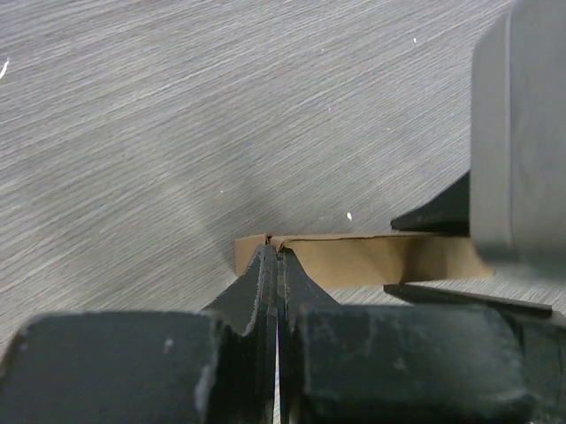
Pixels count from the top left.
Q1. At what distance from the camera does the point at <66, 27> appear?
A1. About 218 millimetres.

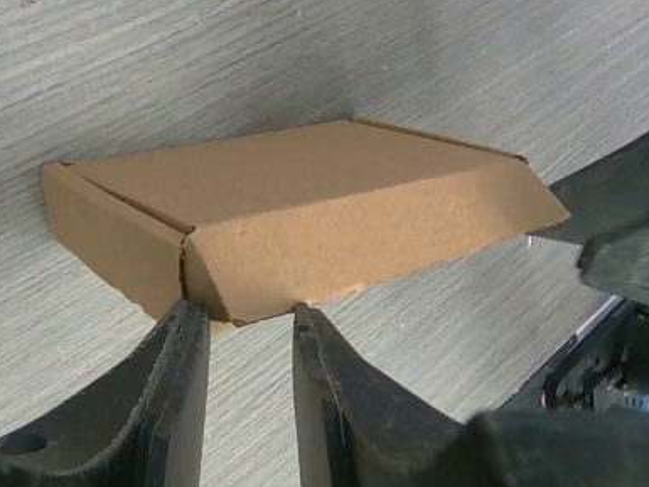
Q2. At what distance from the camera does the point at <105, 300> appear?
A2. About 223 millimetres.

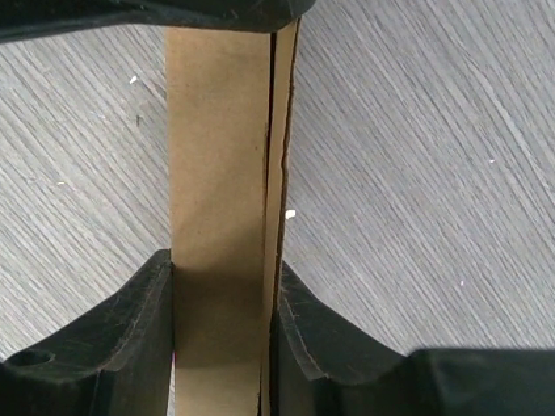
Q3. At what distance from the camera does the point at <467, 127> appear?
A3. About 209 millimetres.

